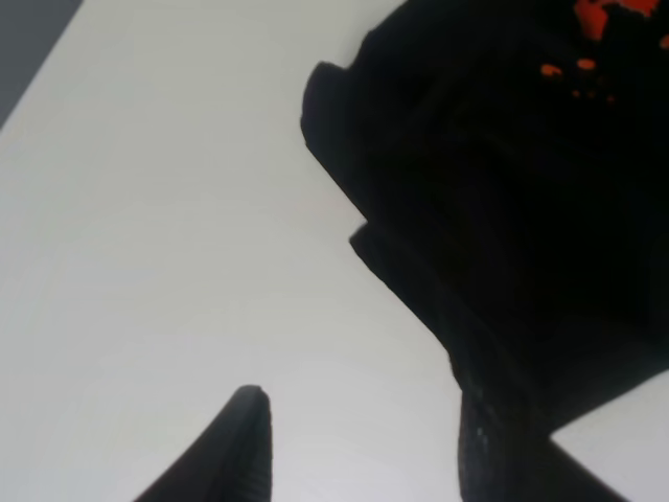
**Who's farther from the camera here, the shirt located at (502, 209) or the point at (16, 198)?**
point at (16, 198)

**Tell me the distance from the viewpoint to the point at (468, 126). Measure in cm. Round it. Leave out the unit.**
27

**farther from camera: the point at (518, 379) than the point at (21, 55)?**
nope

